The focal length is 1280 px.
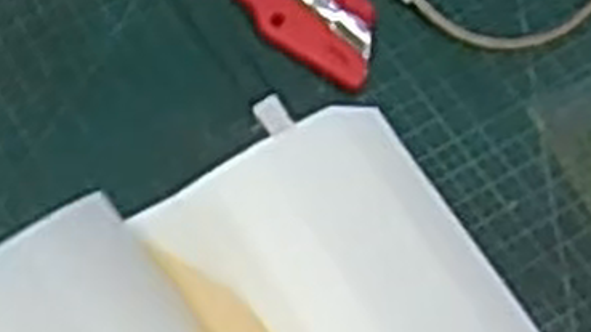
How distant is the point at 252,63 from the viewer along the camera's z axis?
46.8cm

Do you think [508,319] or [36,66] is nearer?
[508,319]

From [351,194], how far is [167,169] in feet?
0.224

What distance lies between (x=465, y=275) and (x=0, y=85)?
0.573 ft

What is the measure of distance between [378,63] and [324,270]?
0.091 metres

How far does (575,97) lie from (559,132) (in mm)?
16

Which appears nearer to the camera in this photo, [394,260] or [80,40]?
[394,260]

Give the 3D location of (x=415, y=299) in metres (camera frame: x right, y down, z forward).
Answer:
(0.037, 0.042, 0.413)

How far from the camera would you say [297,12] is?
46.9cm

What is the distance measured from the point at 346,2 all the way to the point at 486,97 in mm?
60

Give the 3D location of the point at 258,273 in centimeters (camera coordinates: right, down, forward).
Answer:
(-1.2, 3.4, 41.4)

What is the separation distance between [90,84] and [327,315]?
4.87 inches

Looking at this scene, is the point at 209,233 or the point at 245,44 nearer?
the point at 209,233

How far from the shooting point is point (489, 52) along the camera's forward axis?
18.91 inches

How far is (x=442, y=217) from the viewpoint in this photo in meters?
0.428

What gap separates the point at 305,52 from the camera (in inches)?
18.35

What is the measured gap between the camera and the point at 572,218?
1.488 ft

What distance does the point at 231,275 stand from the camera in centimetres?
41.3

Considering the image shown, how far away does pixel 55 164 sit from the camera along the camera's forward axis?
1.464 feet

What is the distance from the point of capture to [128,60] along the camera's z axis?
466mm

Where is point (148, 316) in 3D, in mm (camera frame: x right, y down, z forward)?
(-41, 42, 358)
